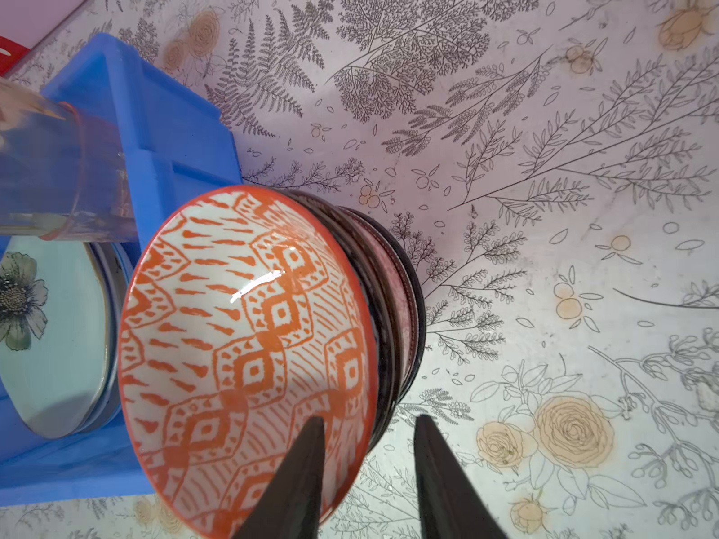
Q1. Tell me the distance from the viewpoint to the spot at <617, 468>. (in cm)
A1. 16.4

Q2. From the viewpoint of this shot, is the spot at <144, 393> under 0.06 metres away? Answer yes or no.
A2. no

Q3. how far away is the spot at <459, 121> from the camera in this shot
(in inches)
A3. 7.7

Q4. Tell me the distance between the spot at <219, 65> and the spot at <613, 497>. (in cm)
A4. 41.2

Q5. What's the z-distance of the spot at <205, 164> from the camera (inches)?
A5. 8.8

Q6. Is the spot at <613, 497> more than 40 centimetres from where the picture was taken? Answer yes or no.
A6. no

